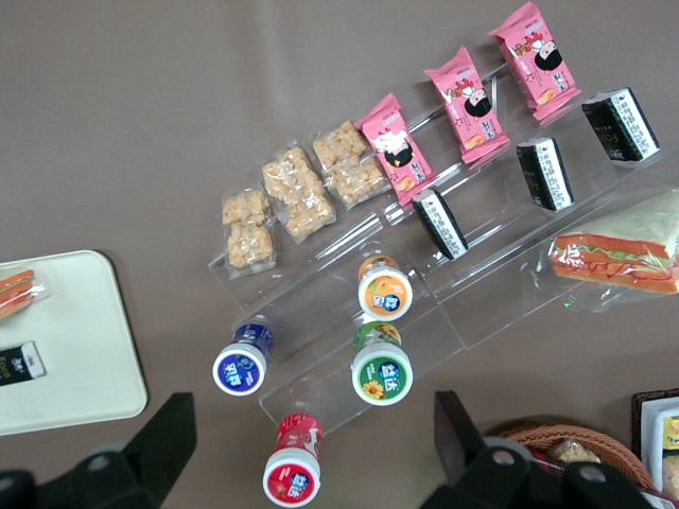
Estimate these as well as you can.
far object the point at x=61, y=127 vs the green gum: the point at x=61, y=127
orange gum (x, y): x=384, y=290
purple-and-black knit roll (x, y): no purple-and-black knit roll in this image
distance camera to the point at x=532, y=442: 58.5cm
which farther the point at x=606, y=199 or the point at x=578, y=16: the point at x=578, y=16
